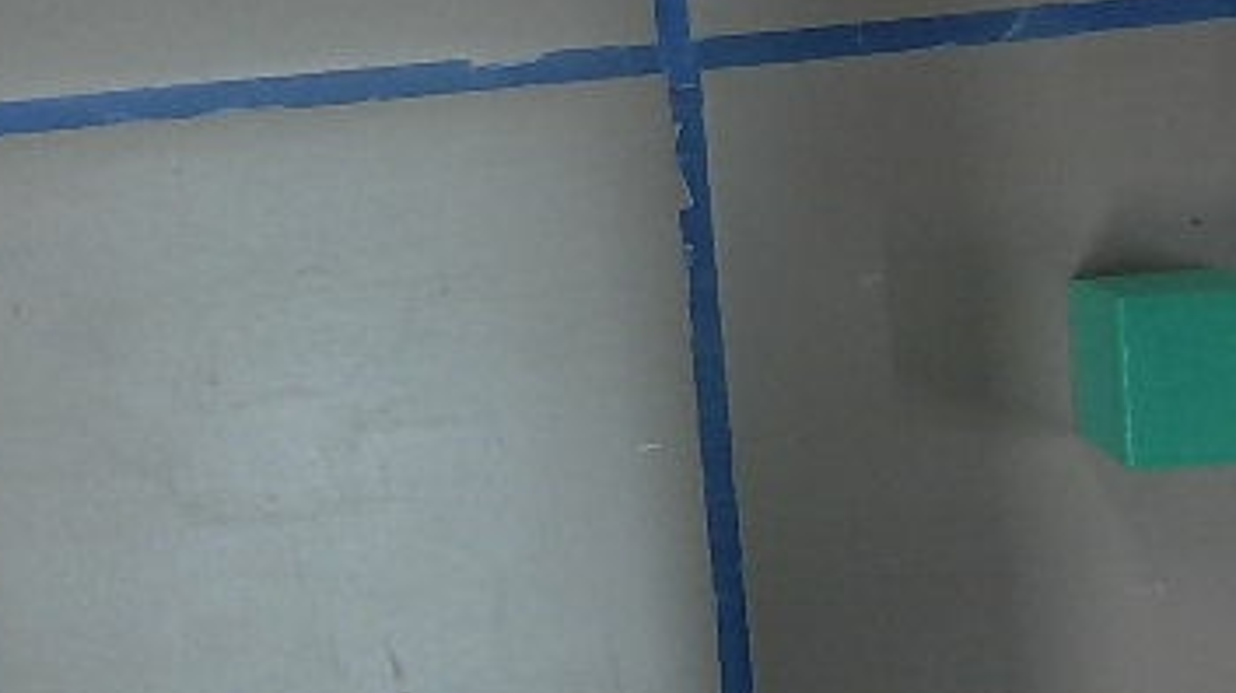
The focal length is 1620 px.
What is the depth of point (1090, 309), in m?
0.475
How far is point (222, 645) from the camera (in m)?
0.501
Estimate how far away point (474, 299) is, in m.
0.494
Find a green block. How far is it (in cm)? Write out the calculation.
Pixel: (1185, 379)
Edges: (1175, 275), (1191, 463)
Span in pixels = √((1191 − 1175)² + (463 − 275)²) = 189 px
Real span ≈ 5.3 cm
Distance = focal length × real span ÷ span in pixels = 1620 × 5.3 ÷ 189 = 45.4 cm
